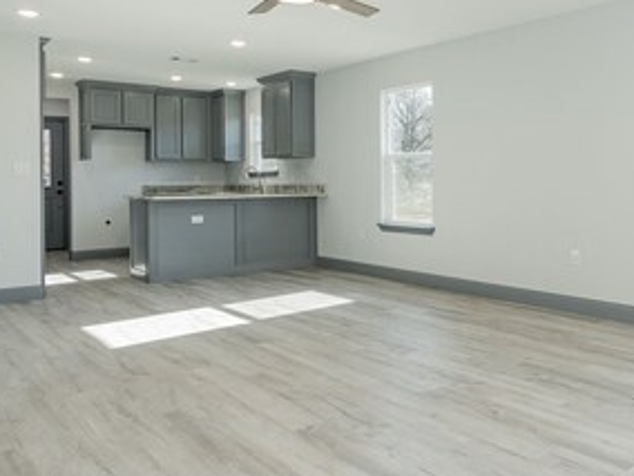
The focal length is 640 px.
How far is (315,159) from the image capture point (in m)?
8.26

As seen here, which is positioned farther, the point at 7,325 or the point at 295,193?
the point at 295,193

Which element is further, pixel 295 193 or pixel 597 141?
pixel 295 193

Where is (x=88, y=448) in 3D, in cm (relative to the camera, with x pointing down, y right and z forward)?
(85, -89, 302)

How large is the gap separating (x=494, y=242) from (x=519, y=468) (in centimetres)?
347

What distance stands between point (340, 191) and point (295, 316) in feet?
9.02

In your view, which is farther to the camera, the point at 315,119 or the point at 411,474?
the point at 315,119

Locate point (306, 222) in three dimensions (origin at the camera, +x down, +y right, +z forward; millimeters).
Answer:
(-219, -58, 8331)

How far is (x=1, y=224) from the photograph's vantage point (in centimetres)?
649

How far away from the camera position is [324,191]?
813cm

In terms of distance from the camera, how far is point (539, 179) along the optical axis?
512 centimetres

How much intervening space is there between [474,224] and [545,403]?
3.02m

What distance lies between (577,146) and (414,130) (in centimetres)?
223

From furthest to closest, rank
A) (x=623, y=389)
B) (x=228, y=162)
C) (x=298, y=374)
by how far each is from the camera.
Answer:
(x=228, y=162) → (x=298, y=374) → (x=623, y=389)

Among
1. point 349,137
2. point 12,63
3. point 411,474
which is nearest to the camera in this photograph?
point 411,474

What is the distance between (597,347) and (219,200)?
16.2ft

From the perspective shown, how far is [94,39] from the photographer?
6.51 metres

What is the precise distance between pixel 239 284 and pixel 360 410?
4150 millimetres

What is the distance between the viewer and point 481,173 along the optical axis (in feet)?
18.8

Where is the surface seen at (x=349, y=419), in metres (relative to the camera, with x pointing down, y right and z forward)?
(0.83, 0.18, 3.07)

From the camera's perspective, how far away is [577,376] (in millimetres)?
3362

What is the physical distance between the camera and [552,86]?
4.91 m

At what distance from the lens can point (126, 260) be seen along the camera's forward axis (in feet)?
32.0
